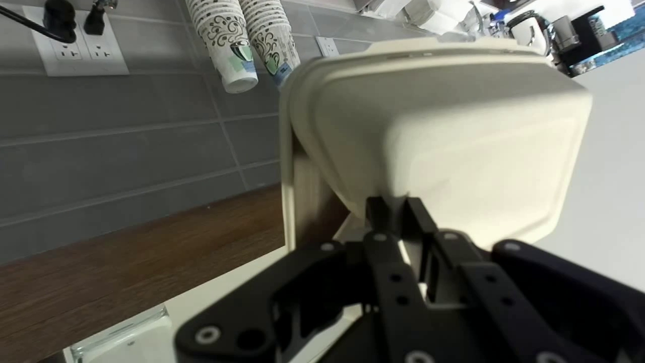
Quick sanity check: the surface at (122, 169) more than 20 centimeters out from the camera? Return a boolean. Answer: True
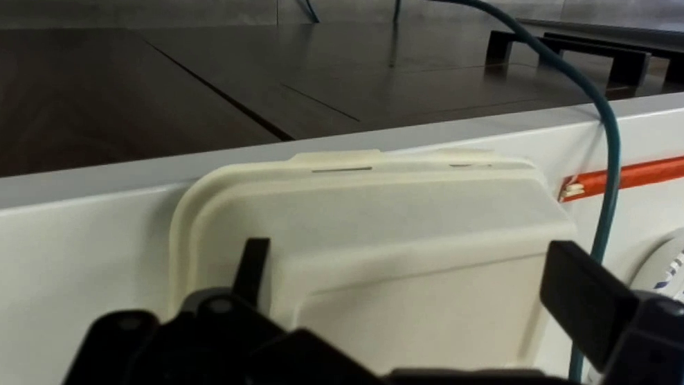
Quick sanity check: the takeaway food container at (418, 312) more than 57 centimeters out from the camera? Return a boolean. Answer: False
